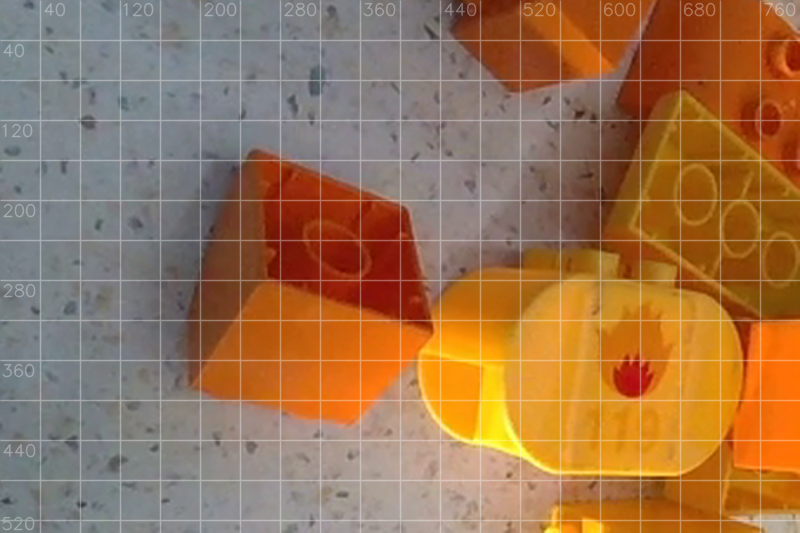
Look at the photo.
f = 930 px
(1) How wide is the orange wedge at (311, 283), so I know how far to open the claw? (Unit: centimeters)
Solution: 4.1
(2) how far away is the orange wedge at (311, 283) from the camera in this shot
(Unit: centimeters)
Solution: 15.4
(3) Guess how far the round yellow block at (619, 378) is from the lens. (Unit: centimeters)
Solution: 17.9
